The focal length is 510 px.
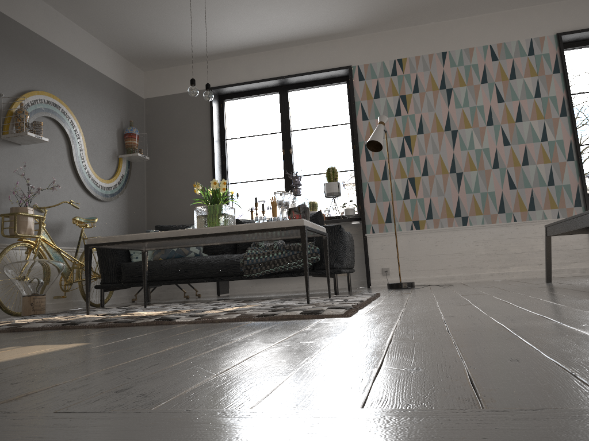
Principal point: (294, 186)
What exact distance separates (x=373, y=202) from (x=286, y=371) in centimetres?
491

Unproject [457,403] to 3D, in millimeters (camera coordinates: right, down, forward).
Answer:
(222, 296, 691)

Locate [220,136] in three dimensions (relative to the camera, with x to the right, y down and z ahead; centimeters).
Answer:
(-96, -64, 661)

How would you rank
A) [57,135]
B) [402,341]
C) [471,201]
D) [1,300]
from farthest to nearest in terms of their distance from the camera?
[471,201] → [57,135] → [1,300] → [402,341]

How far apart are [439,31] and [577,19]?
1458 millimetres

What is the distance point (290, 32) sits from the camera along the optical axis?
19.6 feet

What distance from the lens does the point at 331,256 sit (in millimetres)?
4172

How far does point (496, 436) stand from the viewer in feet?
1.78

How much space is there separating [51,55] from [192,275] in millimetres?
2656

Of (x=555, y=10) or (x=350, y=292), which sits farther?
(x=555, y=10)

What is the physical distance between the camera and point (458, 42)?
19.2ft

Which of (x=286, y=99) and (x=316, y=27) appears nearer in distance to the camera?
(x=316, y=27)

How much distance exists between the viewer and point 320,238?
4.24 metres

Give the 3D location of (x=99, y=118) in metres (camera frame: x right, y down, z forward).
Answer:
(-2.19, -0.76, 5.73)

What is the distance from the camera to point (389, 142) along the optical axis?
5.87m

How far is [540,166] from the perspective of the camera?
214 inches

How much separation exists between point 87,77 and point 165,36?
3.24 ft

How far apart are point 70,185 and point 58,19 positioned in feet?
5.61

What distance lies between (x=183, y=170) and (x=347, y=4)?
2.82 metres

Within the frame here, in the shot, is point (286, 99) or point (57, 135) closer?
point (57, 135)

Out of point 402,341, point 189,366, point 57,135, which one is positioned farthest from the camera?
point 57,135

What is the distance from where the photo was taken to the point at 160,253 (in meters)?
4.84

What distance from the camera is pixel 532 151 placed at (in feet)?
18.0
